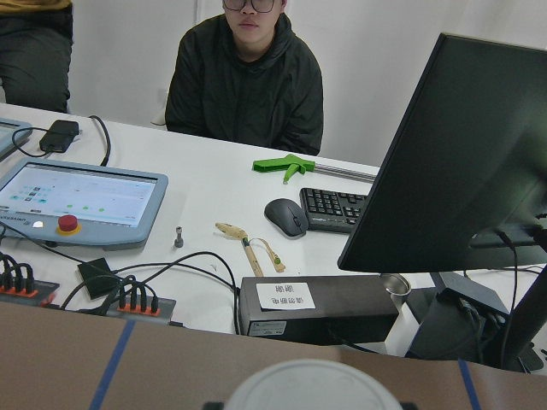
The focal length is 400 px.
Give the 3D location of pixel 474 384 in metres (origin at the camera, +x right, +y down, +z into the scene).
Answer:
(0.233, 0.211, 0.459)

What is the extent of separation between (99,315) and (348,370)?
1.282 ft

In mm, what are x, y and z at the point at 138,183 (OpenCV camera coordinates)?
(-275, -41, 797)

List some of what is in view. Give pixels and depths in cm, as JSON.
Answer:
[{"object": "person", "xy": [248, 77], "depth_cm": 106.9}]

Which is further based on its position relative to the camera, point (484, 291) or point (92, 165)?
point (92, 165)

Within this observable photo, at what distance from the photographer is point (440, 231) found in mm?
515

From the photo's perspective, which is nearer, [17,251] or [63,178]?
[17,251]

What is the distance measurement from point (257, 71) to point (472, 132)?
2.438 feet

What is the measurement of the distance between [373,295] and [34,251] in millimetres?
547

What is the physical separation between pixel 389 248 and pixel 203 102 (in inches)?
29.86

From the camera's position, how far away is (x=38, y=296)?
54.7 cm

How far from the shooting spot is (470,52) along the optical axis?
1.184 ft

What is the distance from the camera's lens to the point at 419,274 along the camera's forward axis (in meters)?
0.762

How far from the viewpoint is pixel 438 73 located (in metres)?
0.367

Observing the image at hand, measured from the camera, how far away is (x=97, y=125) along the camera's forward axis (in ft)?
3.353

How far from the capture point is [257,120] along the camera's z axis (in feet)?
3.701

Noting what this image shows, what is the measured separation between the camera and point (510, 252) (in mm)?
584

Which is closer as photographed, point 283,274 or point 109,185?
point 283,274
